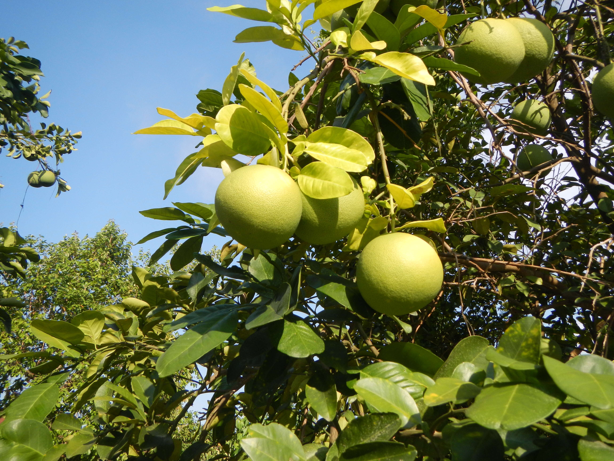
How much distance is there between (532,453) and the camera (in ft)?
1.77

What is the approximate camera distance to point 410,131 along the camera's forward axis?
1.18 m

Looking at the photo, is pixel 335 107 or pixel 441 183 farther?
pixel 441 183

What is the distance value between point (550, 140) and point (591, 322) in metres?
0.89

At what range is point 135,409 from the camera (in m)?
1.31

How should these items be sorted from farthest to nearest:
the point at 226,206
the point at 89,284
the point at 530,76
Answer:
the point at 89,284
the point at 530,76
the point at 226,206

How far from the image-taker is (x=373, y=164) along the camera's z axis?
4.13ft

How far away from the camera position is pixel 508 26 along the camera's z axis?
1.21 meters

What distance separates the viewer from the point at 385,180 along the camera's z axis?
1.08m

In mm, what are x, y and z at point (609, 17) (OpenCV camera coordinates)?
(1357, -957, 1813)

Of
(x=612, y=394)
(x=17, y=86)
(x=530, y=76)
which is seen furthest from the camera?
(x=17, y=86)

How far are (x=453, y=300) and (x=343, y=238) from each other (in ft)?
3.22

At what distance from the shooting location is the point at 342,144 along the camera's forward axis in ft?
2.72

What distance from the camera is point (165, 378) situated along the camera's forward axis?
1.43 m

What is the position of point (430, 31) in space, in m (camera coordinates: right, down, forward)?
(0.31, -0.50, 1.02)

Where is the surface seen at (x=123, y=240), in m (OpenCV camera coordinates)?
(-5.20, 0.28, 11.43)

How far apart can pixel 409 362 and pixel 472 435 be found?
34 centimetres

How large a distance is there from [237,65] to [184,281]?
102cm

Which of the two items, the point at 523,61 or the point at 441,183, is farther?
the point at 441,183

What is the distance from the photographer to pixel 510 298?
162cm

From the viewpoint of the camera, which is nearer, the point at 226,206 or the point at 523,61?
the point at 226,206

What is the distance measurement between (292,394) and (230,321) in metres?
0.70

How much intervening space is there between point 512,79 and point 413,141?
0.55m
